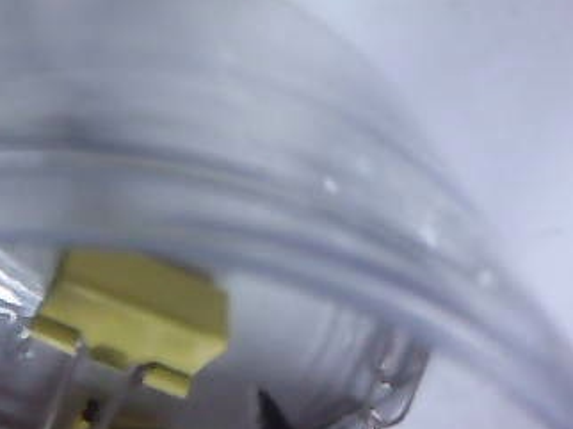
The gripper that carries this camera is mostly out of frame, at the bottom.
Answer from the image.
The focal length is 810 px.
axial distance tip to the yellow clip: 0.7 inches
